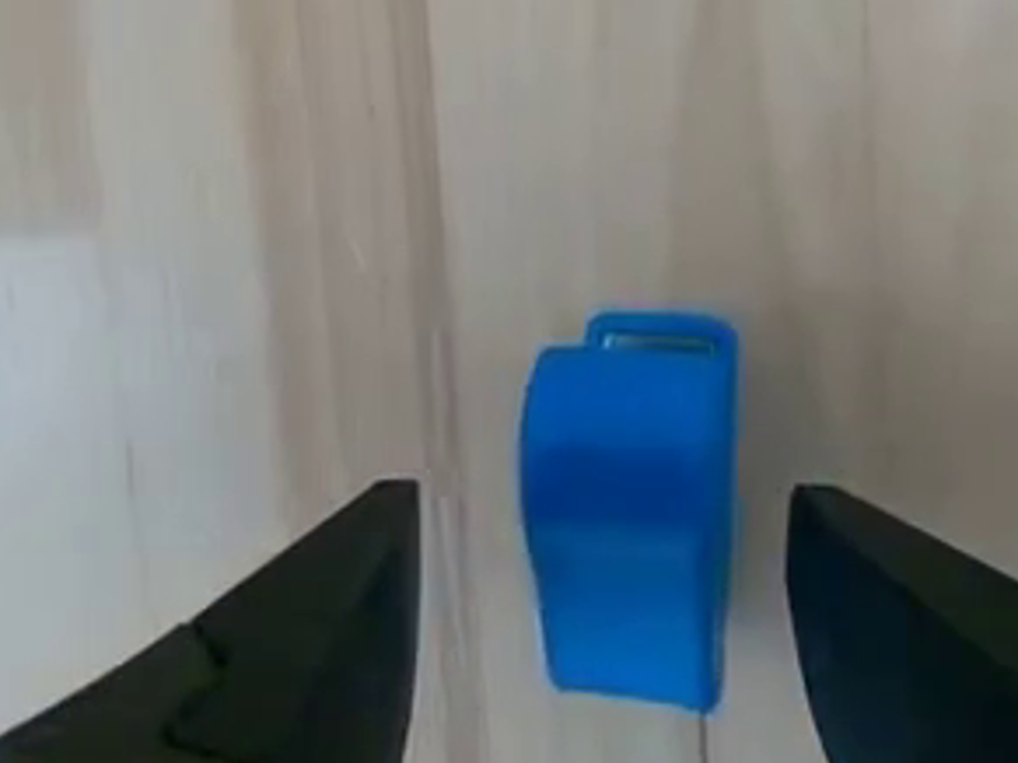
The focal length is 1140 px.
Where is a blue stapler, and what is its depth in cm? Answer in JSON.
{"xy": [634, 390], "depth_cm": 10.7}
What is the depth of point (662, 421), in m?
0.105
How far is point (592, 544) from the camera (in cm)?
10.6
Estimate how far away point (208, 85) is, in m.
0.138
